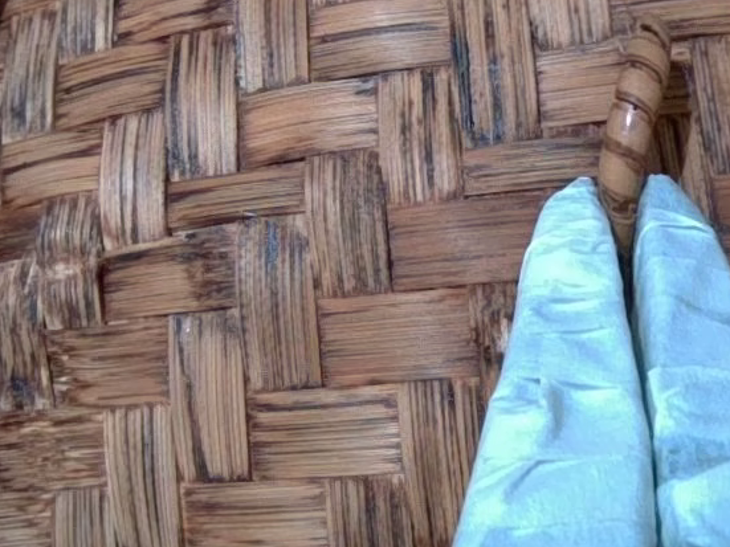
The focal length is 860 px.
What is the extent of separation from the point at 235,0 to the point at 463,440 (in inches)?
3.45

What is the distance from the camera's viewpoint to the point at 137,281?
6.15 inches

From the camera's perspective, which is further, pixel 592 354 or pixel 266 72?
pixel 266 72

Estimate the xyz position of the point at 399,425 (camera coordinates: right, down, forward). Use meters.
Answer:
(0.006, 0.023, 0.133)

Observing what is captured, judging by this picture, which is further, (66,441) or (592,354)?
(66,441)

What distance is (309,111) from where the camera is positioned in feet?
0.484

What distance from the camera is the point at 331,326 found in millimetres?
140

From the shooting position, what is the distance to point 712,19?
0.128 metres

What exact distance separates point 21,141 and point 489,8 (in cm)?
9.1

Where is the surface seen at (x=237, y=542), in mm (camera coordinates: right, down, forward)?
(-19, 42, 142)

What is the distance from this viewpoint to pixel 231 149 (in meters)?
0.152

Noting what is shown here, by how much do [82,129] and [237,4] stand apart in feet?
0.120

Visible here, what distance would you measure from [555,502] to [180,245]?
3.52 inches

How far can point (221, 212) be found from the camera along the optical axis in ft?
0.495

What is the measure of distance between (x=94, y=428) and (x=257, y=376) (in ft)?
0.103

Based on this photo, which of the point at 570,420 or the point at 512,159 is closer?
the point at 570,420

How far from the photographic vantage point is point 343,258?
141 millimetres

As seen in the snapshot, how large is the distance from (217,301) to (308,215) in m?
0.021

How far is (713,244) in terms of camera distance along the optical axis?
0.111 m

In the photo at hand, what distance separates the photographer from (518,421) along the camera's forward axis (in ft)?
0.308

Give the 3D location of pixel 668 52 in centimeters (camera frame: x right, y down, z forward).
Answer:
(4.7, -3.5, 12.6)
